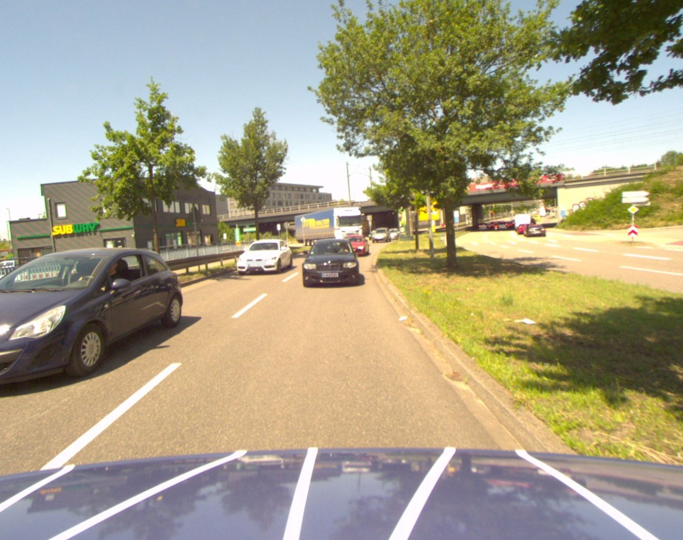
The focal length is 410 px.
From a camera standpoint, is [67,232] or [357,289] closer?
[357,289]

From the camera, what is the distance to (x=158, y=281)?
6.66 metres

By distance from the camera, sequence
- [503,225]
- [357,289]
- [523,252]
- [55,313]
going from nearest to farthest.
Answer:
1. [55,313]
2. [357,289]
3. [523,252]
4. [503,225]

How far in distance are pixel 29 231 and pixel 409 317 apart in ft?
114

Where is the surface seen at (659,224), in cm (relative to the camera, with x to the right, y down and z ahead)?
(3261, -481, 4448)

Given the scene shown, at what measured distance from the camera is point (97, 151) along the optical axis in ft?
42.5

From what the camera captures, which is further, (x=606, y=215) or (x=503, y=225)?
(x=503, y=225)

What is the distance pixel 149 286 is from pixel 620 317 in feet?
25.0

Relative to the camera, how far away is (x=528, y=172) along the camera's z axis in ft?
38.3

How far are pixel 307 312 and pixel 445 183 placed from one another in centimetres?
572

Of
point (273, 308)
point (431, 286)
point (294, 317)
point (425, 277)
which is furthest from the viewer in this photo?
point (425, 277)

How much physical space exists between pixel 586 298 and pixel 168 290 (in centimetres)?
813

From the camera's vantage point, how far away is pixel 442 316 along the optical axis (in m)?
7.31

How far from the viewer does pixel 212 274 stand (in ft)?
54.0

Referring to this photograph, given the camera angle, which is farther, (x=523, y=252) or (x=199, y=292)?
(x=523, y=252)

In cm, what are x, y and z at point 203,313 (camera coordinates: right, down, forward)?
(-323, 98, 916)

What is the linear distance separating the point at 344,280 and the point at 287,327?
496cm

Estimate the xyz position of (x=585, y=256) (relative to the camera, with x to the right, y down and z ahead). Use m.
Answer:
(11.52, -0.68, 20.35)

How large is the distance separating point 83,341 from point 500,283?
9.91 meters

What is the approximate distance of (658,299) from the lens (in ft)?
26.6

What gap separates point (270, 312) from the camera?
8.92 m

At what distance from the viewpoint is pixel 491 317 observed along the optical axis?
290 inches

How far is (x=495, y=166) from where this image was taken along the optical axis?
12.3 metres
